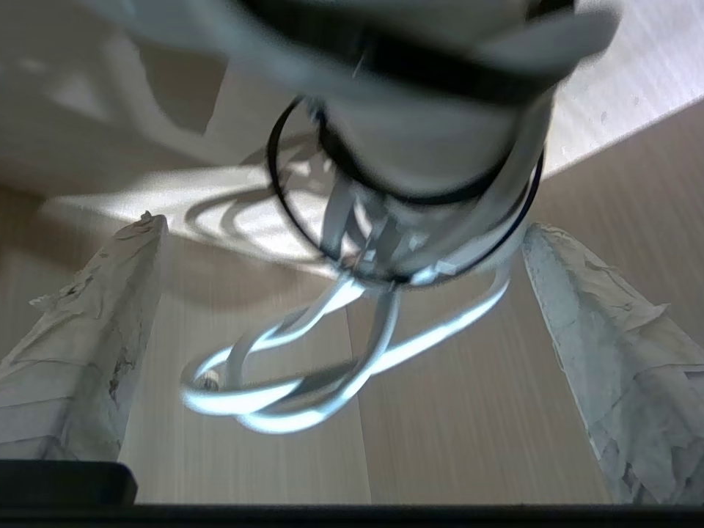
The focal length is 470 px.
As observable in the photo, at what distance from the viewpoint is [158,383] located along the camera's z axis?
14.3cm

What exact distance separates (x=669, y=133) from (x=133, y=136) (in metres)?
0.156

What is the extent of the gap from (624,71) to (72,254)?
0.540 ft

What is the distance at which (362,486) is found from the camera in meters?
0.190

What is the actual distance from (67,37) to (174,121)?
31mm

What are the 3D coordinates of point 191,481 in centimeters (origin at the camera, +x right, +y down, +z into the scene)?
(-4.9, 6.6, 14.0)

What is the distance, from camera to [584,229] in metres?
0.166

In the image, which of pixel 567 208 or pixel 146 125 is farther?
pixel 567 208

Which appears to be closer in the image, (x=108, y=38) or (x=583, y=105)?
(x=108, y=38)

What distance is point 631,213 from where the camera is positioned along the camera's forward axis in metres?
0.155

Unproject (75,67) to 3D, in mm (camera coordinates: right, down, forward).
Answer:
(-59, -42, 95)

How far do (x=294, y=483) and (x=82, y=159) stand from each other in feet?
0.418

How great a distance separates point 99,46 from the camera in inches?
3.60

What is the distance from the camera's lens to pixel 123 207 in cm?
14.9

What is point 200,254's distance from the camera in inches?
6.73

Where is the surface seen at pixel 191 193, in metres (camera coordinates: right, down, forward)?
(-0.052, -0.023, 0.148)

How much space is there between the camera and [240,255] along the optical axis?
18.4cm

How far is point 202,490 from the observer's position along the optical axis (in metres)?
0.142

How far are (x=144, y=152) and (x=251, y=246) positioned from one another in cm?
6.8

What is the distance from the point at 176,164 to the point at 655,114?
14.4 cm
